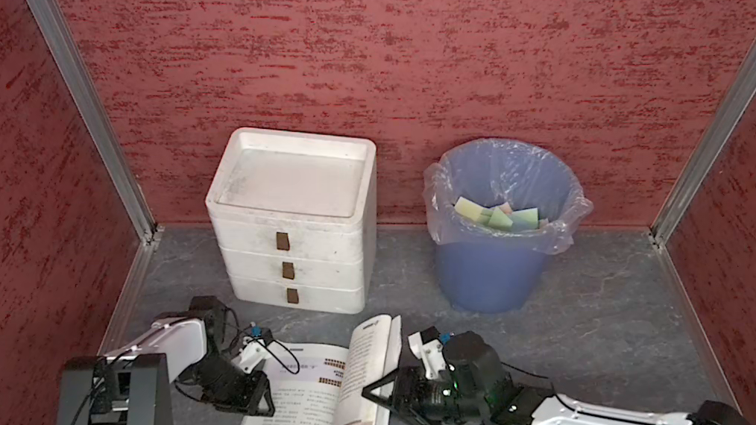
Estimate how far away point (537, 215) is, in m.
1.047
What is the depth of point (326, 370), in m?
0.973
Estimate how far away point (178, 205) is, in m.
1.226
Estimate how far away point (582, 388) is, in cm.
98.8
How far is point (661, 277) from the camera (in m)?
1.171
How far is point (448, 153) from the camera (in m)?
0.965
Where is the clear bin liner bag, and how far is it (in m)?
(480, 172), 1.006 m
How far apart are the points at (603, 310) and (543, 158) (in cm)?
34.5
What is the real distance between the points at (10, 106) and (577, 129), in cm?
98.2
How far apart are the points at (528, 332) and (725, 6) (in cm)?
64.5
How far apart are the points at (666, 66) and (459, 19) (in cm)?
39.4
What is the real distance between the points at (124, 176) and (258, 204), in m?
0.388
